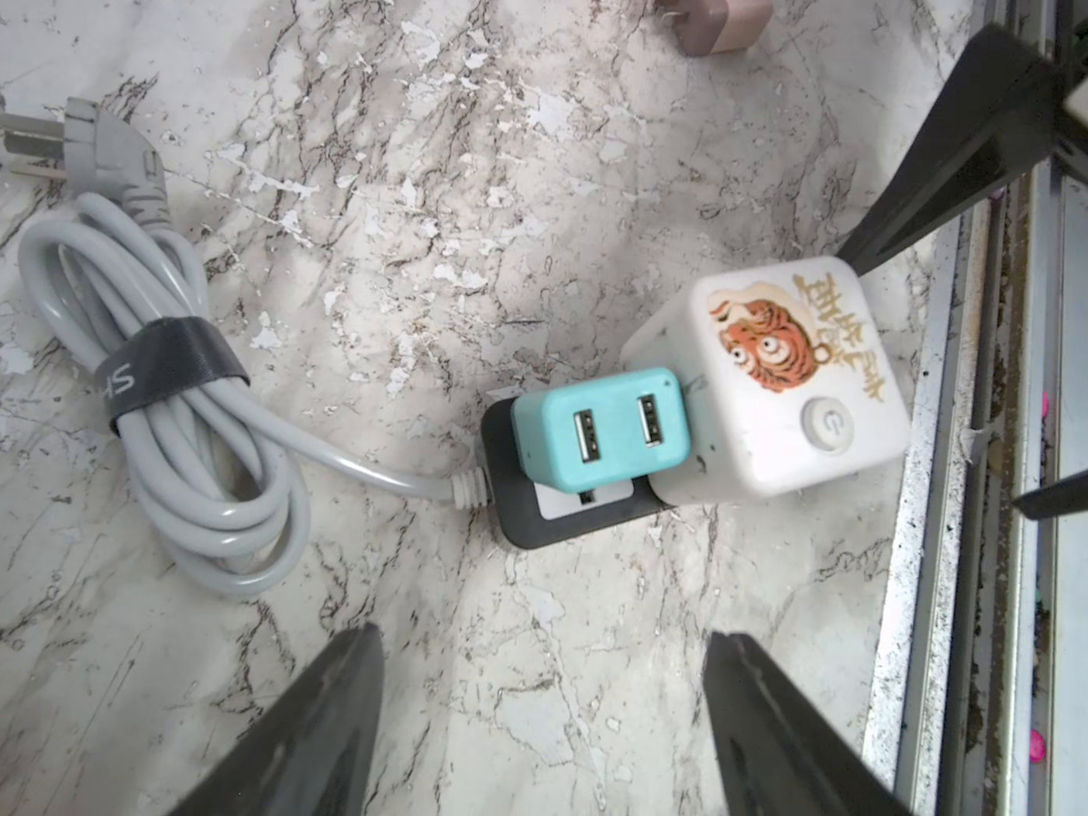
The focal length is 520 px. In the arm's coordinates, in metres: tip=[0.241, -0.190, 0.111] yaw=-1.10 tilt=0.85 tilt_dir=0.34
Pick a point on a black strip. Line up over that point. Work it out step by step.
Black strip: pixel (175, 356)
Where the gripper would land: (503, 616)
Offset right in the picture ≈ -0.105 m
Offset up in the picture ≈ 0.072 m
Picture right, in the arm's axes = (cos(yaw), sin(yaw)) = (cos(-1.10), sin(-1.10)) = (0.454, -0.891)
Picture up, in the arm's axes = (-sin(yaw), cos(yaw)) = (0.891, 0.454)
Move = offset right * picture right + offset up * picture up = -0.105 * (0.454, -0.891) + 0.072 * (0.891, 0.454) = (0.016, 0.126) m
New position = tip + move = (0.241, -0.190) + (0.016, 0.126) = (0.257, -0.064) m
Length of the move = sqrt(0.016^2 + 0.126^2) = 0.127 m
Already lined up (within 0.02 m)? 0.127 >= 0.02, so no
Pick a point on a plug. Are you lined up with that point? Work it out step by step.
Plug: pixel (604, 431)
Where the gripper would land: (503, 616)
Offset right in the picture ≈ 0.020 m
Offset up in the picture ≈ 0.045 m
Picture right, in the arm's axes = (cos(yaw), sin(yaw)) = (cos(-1.10), sin(-1.10)) = (0.454, -0.891)
Picture up, in the arm's axes = (-sin(yaw), cos(yaw)) = (0.891, 0.454)
Move = offset right * picture right + offset up * picture up = 0.020 * (0.454, -0.891) + 0.045 * (0.891, 0.454) = (0.049, 0.003) m
New position = tip + move = (0.241, -0.190) + (0.049, 0.003) = (0.290, -0.187) m
Length of the move = sqrt(0.049^2 + 0.003^2) = 0.049 m
Lined up (within 0.02 m)? 0.049 >= 0.02, so no
